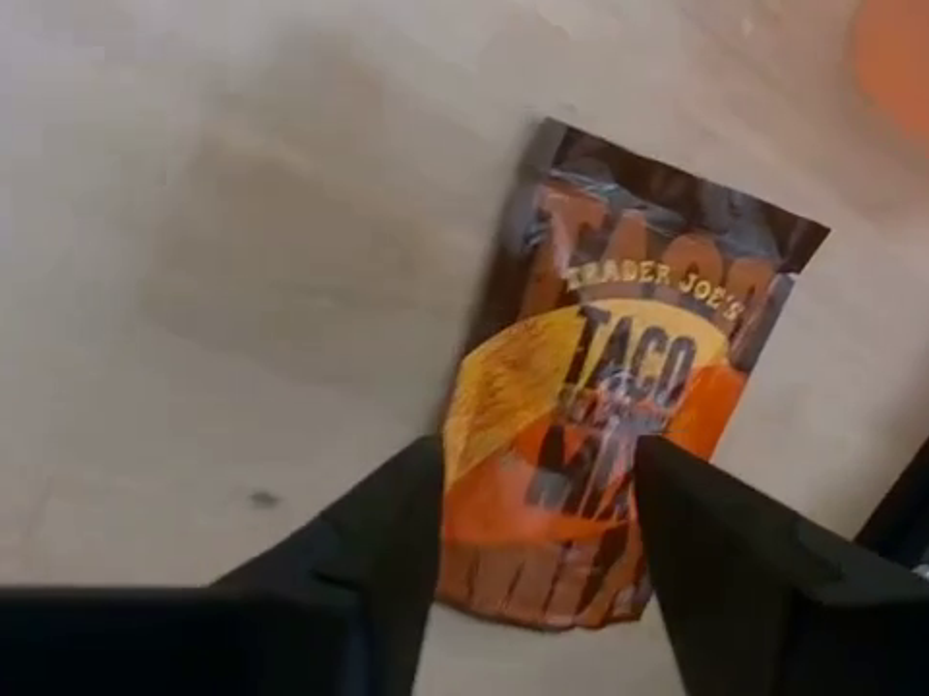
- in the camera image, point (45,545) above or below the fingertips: Below.
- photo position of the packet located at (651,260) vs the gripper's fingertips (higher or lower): Higher.
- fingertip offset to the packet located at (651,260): 3.2 cm to the right / 2.2 cm up / 5.9 cm forward.
